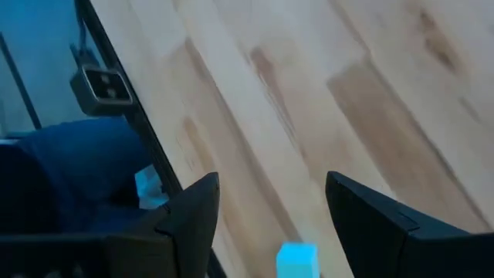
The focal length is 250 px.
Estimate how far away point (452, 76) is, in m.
0.182
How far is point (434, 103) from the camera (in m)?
0.187
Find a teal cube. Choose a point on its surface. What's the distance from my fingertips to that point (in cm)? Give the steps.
Where the fingertips would meet: at (276, 182), depth ≈ 10.9 cm
Teal cube: at (297, 265), depth ≈ 20.2 cm
Ahead = object depth - fingertip depth = 20.2 - 10.9 = 9.3 cm
Right of the fingertips ≈ 2.6 cm
Down from the fingertips ≈ 8.3 cm
Distance = √(ahead² + right² + down²) = √(9.3² + 2.6² + 8.3²) = 12.7 cm
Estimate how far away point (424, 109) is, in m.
0.190
